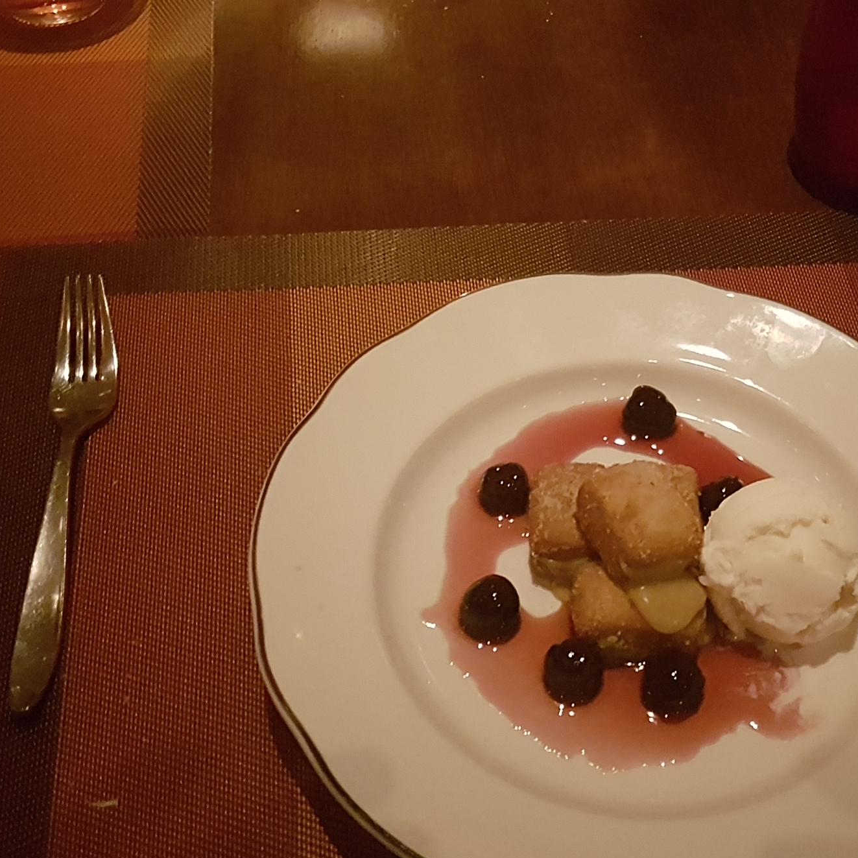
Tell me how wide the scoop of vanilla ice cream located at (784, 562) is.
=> Roughly 5.6 centimeters
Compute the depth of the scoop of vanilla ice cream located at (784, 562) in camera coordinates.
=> Roughly 37.4 centimeters
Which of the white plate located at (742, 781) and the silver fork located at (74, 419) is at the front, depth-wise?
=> The white plate
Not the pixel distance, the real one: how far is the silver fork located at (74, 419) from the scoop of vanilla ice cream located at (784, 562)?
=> Roughly 24.9 centimeters
